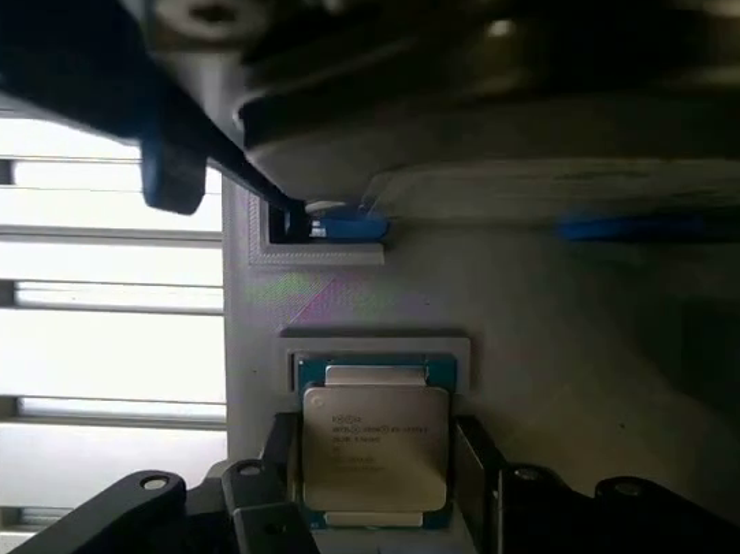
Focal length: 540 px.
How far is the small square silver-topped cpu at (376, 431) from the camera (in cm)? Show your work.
Real size ≈ 3.5 cm
Edge pixels: (376, 385), (376, 513)
Size in pixels = 513 - 385 = 128 px
Depth = focal length · real size / size in pixels = 540 · 3.5 / 128 = 14.8 cm
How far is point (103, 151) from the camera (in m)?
0.173
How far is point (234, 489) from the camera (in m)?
0.099
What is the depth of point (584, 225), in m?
0.155
